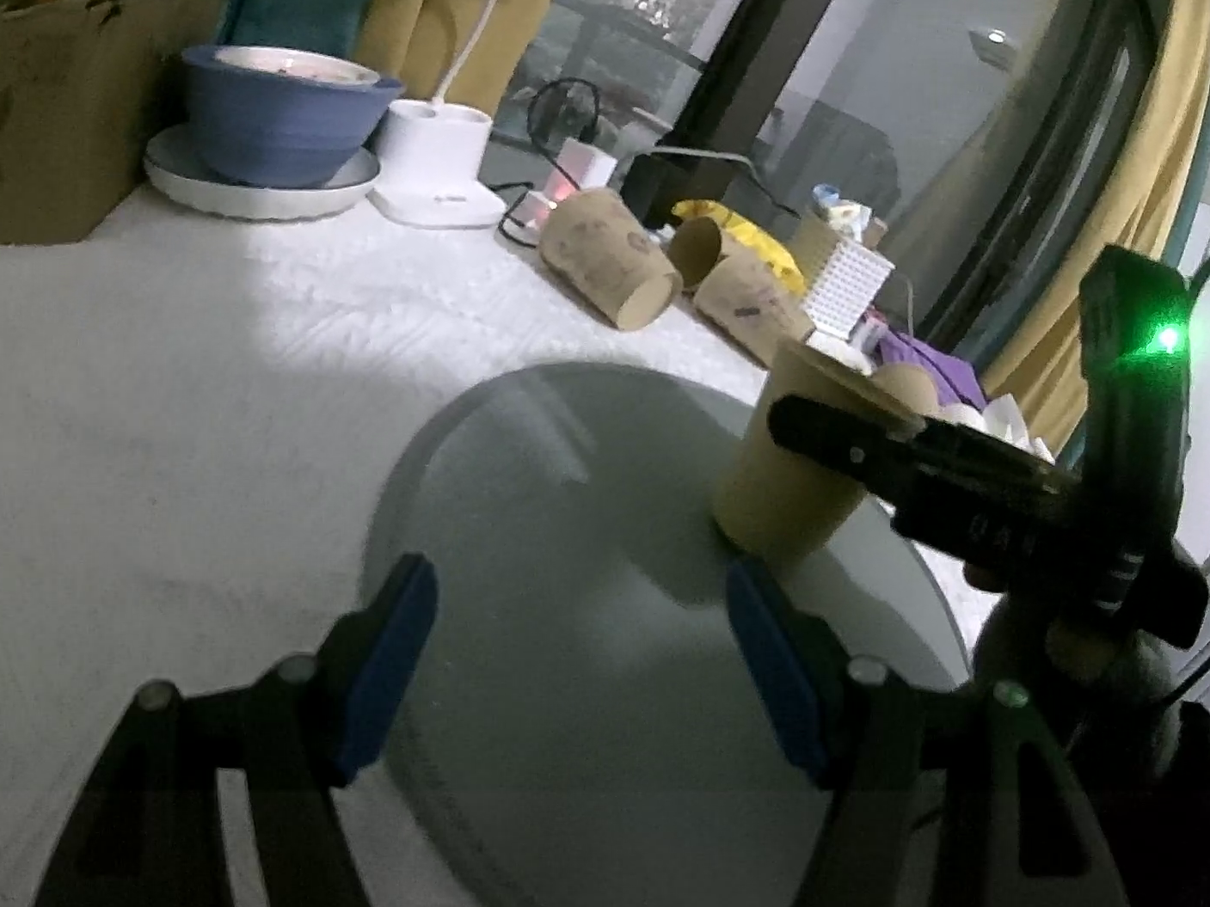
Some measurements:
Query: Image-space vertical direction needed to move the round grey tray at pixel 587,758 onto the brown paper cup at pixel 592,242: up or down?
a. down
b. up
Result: b.
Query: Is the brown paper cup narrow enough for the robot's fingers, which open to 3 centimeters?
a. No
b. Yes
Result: a.
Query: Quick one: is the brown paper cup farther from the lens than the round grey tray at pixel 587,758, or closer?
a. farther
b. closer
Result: a.
